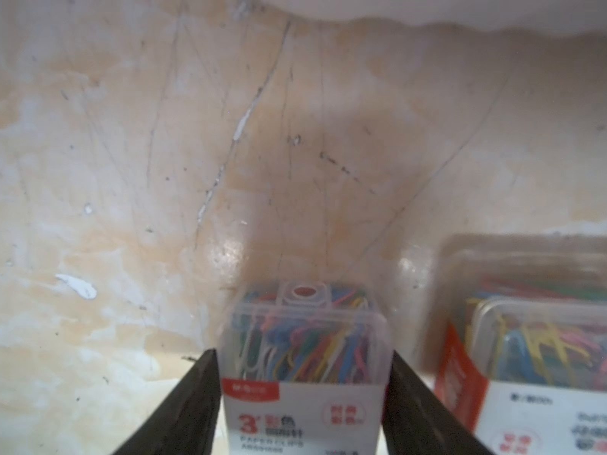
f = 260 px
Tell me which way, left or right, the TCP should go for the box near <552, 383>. Right
